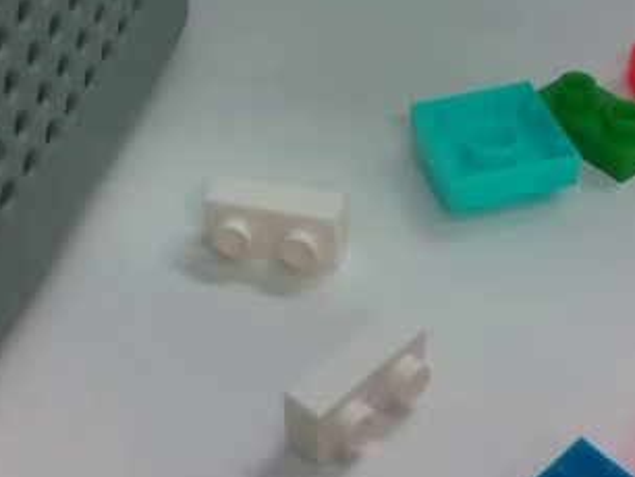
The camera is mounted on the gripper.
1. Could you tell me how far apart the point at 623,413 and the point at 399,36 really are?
About 5.5 inches.
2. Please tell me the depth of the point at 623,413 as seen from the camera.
About 10.2 inches.
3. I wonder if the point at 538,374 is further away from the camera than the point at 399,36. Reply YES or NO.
NO.
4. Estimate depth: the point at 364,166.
About 12.5 inches.
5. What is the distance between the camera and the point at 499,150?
About 11.9 inches.
